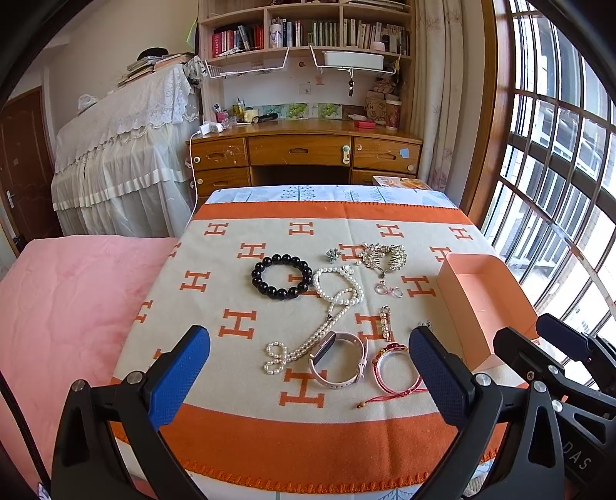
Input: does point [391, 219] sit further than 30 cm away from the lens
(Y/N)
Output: Y.
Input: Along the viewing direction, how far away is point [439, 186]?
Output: It's about 101.2 cm away.
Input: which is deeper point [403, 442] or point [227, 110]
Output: Point [227, 110] sits farther back.
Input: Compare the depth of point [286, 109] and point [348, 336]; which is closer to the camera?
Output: Point [348, 336] is the nearer one.
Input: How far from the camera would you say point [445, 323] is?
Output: The camera is 27.5 cm from point [445, 323].
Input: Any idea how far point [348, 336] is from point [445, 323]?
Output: ~14.3 cm
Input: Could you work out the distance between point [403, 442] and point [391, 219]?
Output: It's about 41.8 cm.
